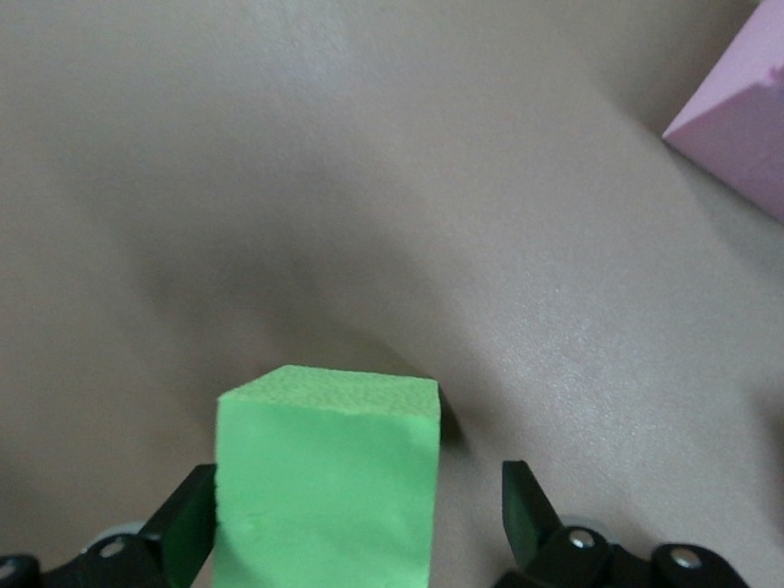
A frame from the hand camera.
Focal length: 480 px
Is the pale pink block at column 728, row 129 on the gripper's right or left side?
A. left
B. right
B
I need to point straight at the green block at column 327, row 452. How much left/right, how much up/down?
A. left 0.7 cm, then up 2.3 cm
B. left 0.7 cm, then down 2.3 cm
A
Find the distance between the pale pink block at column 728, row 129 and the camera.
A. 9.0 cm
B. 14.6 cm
B
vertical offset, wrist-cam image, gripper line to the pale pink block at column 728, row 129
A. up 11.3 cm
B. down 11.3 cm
A
